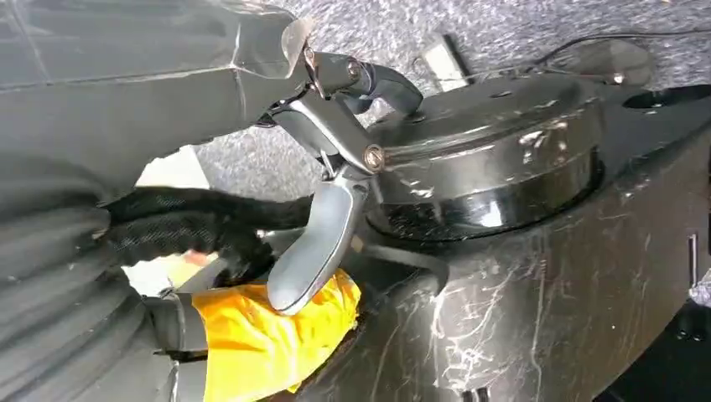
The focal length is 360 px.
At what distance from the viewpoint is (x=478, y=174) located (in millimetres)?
121

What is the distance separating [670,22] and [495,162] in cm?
56.1

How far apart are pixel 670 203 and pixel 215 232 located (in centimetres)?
19.1

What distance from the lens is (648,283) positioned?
0.155 metres

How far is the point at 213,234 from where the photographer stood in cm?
13.4

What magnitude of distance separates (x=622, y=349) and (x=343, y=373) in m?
0.128

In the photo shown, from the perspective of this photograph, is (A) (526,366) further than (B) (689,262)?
No

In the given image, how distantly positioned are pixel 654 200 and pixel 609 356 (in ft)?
0.224

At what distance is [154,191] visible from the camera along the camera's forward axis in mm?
132

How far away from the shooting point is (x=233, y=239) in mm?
137

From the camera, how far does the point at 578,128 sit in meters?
0.121

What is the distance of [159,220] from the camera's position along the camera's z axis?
0.127 metres

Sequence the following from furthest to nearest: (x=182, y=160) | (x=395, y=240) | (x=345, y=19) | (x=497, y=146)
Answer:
(x=182, y=160) → (x=345, y=19) → (x=395, y=240) → (x=497, y=146)

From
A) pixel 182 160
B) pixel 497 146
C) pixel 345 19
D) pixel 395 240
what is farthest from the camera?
pixel 182 160

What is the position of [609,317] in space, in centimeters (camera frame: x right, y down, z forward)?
(10.1, 4.7, 14.6)

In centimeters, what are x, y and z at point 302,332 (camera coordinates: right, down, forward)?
(-1.6, 3.5, 9.8)

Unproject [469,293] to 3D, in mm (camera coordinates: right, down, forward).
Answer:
(37, 31, 123)

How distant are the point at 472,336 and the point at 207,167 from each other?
4.280ft

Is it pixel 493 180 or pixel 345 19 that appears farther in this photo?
pixel 345 19

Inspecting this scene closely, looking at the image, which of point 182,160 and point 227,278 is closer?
point 227,278

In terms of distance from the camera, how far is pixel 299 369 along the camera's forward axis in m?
0.097

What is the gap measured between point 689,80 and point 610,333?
53.6 centimetres

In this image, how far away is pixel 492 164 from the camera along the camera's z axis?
0.119m
